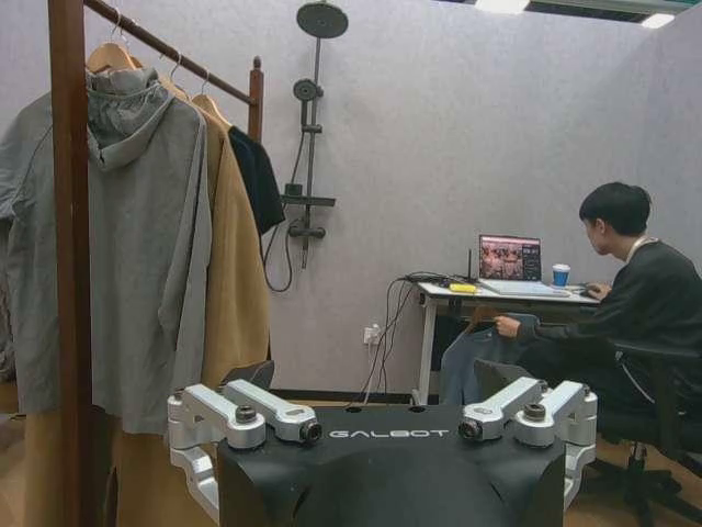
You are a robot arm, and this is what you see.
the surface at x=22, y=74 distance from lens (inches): 83.6
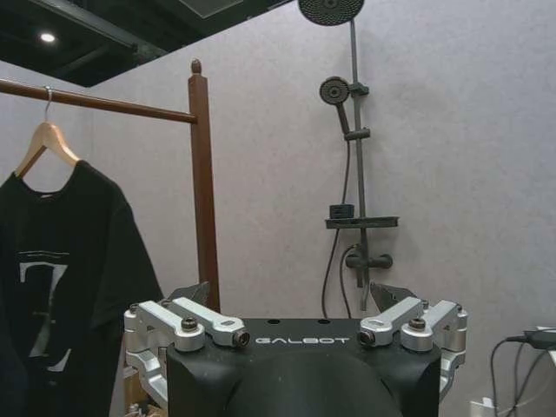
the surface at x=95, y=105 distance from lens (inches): 27.3
